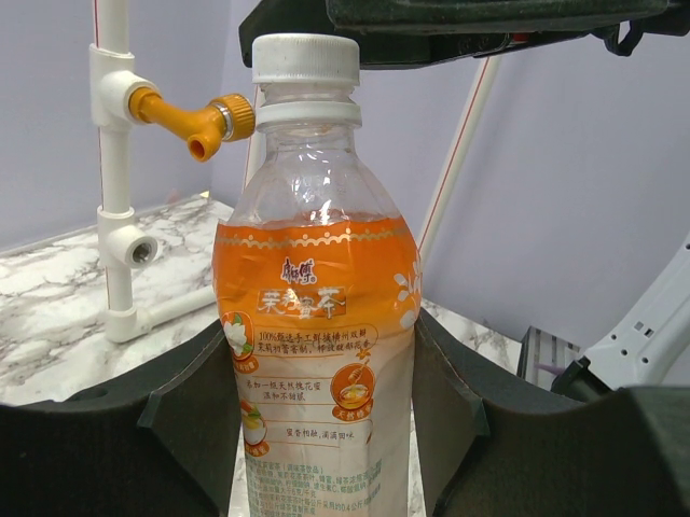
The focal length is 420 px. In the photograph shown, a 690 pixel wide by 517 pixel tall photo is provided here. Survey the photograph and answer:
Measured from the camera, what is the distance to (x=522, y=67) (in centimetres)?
63.5

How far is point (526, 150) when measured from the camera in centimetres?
67.5

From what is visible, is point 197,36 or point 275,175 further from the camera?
point 197,36

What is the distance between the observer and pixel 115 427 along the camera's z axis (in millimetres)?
61

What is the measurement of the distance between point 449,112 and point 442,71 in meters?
0.065

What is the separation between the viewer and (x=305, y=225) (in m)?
0.105

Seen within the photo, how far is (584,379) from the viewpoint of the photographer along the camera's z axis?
44.0cm

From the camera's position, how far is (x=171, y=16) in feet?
2.291

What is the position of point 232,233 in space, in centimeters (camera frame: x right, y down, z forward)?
(-3.1, -0.8, 11.2)

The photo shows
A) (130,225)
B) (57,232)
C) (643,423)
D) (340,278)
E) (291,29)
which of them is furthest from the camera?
(57,232)

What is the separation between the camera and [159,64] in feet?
2.336

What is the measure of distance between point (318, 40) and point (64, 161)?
2.279 ft

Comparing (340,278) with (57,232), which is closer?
(340,278)

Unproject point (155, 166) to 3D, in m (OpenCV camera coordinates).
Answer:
(-0.371, -0.188, 0.809)

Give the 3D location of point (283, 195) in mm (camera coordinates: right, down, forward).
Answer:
(-17, -18, 109)

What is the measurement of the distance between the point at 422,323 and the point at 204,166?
90.6cm

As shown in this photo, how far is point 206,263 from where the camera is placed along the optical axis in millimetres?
709

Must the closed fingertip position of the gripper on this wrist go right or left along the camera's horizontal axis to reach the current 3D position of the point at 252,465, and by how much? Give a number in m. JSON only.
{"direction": "left", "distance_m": 0.021}

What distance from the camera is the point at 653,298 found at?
404 mm

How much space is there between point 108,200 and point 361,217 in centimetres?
38.9

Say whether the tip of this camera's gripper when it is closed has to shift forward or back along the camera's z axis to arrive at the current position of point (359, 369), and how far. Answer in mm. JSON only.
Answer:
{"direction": "back", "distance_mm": 41}

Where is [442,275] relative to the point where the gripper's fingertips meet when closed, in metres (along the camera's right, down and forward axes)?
(0.188, 0.003, 0.668)

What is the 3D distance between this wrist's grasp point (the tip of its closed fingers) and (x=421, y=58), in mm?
108

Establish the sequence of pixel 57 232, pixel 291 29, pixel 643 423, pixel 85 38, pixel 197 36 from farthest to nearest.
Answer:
pixel 197 36, pixel 57 232, pixel 85 38, pixel 291 29, pixel 643 423

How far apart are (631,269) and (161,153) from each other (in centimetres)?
85.8

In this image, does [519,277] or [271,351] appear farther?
[519,277]

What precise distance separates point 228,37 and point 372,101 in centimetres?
32.6
